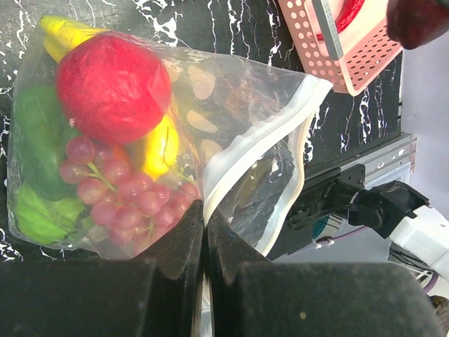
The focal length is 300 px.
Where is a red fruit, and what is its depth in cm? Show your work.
Location: (112, 77)
Endpoints: (82, 43), (144, 135)
Apparent span = √((144 - 82)² + (135 - 43)²) = 111 px
Physical span ≈ 6.6 cm
Depth = focal length × physical span / apparent span = 300 × 6.6 / 111 = 17.8 cm
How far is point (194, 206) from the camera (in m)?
0.13
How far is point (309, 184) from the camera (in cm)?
53.2
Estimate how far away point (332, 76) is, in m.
0.43
